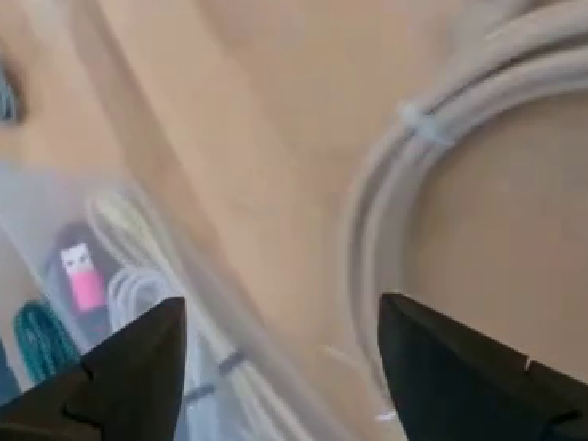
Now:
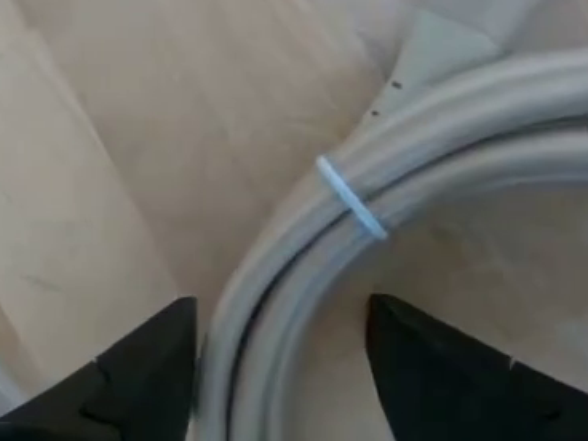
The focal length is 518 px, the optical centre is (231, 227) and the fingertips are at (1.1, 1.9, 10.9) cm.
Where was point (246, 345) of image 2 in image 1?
[363, 227]
